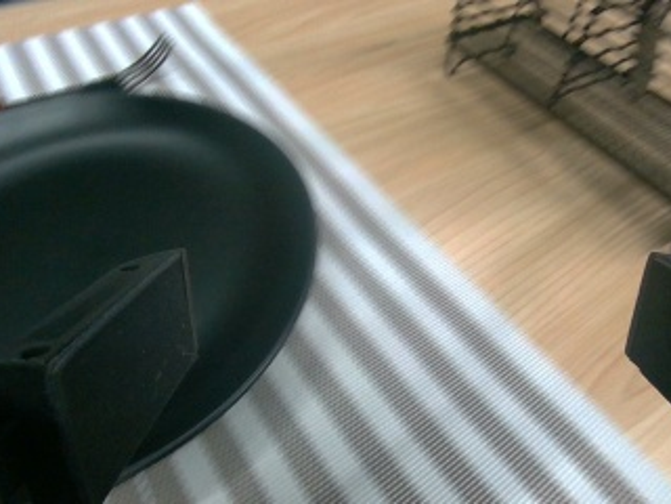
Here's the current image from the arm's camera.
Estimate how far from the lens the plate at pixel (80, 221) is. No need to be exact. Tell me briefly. Looks like 240 mm.
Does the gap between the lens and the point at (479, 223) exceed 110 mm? yes
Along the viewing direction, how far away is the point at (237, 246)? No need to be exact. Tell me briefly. 225 mm or so.
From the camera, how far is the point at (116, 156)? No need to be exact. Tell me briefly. Somewhere near 261 mm.
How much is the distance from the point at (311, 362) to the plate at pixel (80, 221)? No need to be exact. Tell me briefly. Just about 140 mm.
